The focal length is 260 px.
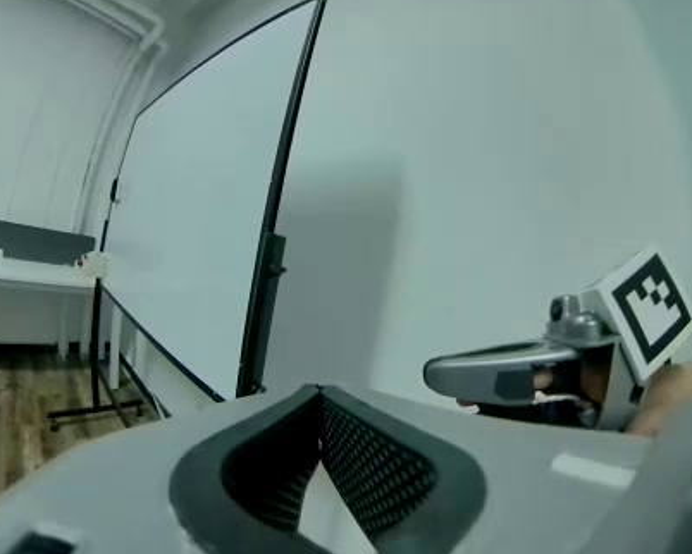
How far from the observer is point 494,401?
159 mm

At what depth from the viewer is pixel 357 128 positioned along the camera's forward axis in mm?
781

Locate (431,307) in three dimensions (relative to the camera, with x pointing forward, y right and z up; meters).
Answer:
(0.643, 0.214, -0.076)

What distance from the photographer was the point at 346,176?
785mm

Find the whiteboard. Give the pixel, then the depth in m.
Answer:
[207,221], 0.489 m

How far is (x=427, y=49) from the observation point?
2.234 ft

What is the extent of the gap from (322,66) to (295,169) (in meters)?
0.487

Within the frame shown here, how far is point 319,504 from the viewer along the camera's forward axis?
683 millimetres

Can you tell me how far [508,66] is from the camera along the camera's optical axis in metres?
0.563

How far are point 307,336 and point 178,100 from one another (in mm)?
928

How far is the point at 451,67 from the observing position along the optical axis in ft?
2.107

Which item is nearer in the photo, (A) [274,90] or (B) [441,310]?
(A) [274,90]

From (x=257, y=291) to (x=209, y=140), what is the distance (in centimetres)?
42.6

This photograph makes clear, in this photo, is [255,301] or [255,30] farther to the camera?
[255,30]

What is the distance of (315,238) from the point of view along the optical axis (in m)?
0.821

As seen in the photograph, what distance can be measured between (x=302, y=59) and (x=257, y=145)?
19.5 cm

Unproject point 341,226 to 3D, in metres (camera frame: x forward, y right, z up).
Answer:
(0.780, -0.012, 0.155)

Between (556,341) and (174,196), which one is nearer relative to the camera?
(556,341)
